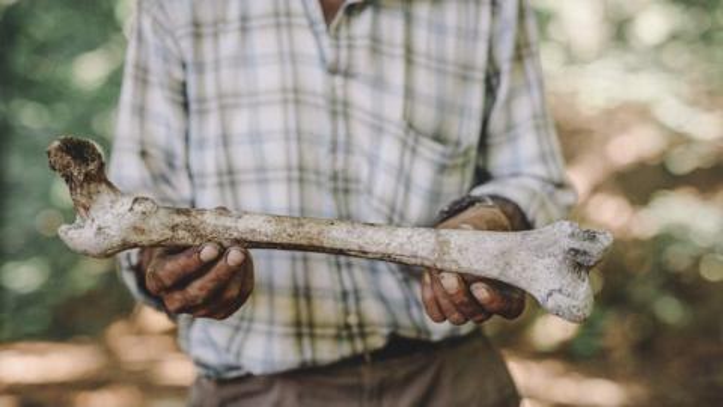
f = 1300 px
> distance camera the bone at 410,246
It's roughly 45.0 in from the lens.
